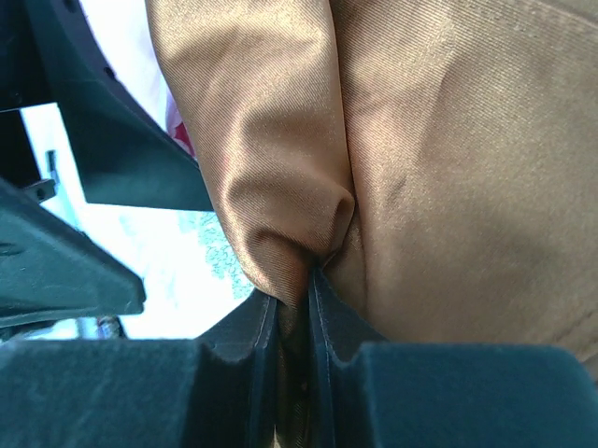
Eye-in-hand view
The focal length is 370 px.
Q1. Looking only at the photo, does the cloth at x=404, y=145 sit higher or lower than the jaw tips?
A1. higher

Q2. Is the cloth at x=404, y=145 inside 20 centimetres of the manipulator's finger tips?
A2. yes

